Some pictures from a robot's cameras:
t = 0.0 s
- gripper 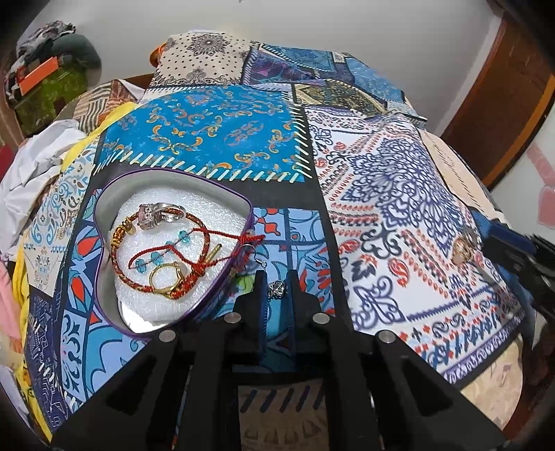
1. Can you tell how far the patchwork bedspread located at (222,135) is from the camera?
19.5 centimeters.
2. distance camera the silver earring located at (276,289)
12.5 centimeters.
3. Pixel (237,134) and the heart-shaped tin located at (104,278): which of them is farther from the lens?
Pixel (237,134).
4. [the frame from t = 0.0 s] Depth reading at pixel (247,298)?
9.3 centimeters.
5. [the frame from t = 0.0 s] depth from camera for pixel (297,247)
14.4 centimeters.
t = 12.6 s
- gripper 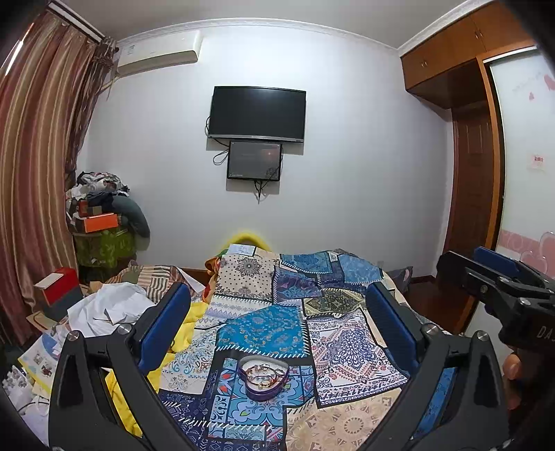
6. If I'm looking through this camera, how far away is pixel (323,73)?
149.6 centimeters.
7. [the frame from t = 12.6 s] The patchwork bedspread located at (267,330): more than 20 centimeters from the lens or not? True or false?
True.
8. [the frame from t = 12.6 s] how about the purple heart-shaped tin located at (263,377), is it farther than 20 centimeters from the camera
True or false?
True.
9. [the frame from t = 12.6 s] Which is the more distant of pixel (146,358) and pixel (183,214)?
Pixel (183,214).
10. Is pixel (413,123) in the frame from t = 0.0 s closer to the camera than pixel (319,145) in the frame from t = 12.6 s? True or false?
True.
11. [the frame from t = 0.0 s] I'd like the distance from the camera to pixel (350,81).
51.4 centimeters.
